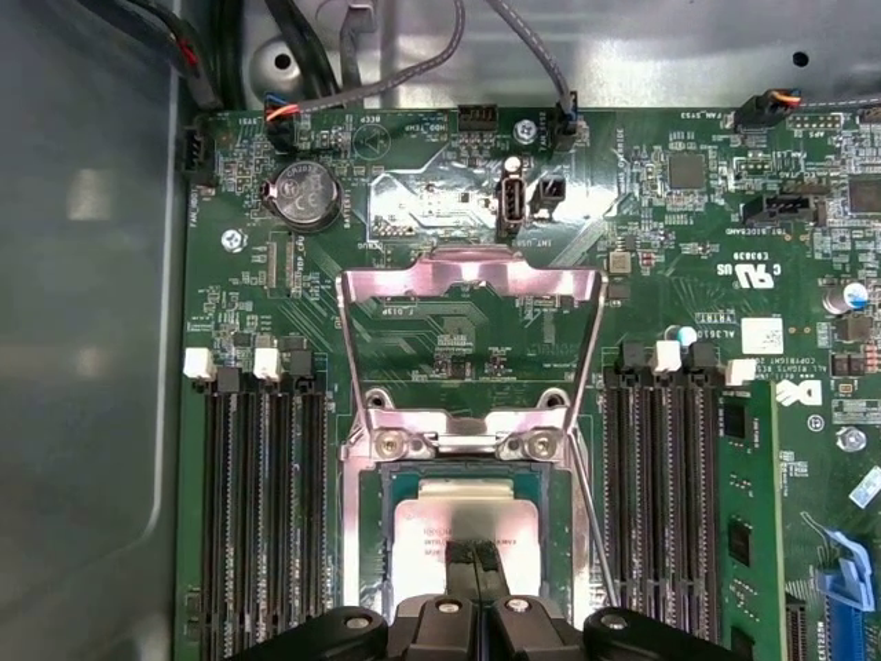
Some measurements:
Splitting the photo down the middle, which half would be safe to throw away if the part of the green motherboard seen at 726,241 is needed, right or left?
=> left
Pulling the chip seen at 686,165 toward the side edge of the photo it's farthest from: right or left?
=> left
